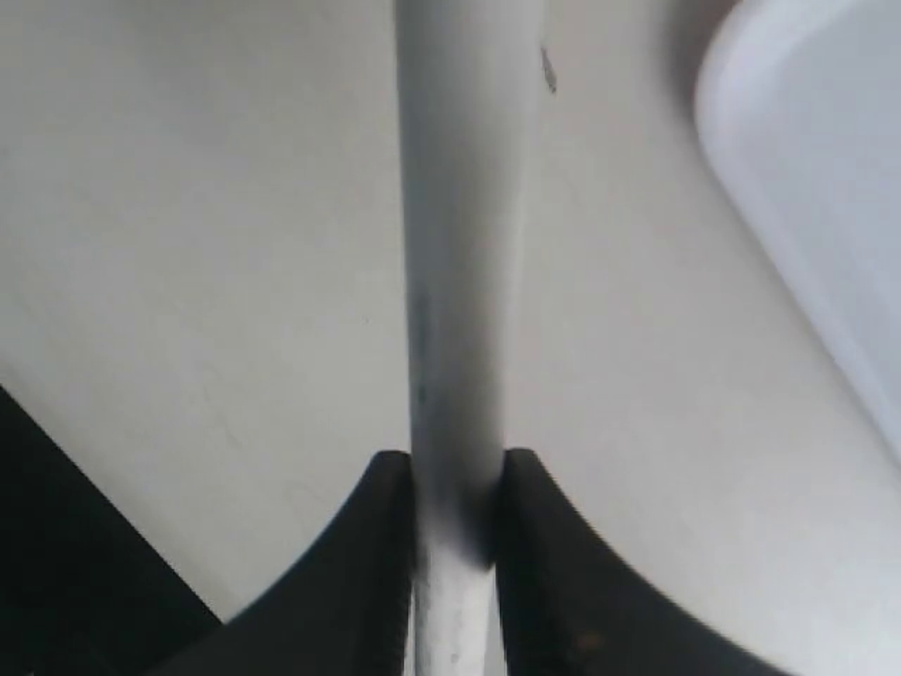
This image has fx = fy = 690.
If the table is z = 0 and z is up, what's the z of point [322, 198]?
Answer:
0.0cm
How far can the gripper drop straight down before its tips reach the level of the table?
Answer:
9.9cm
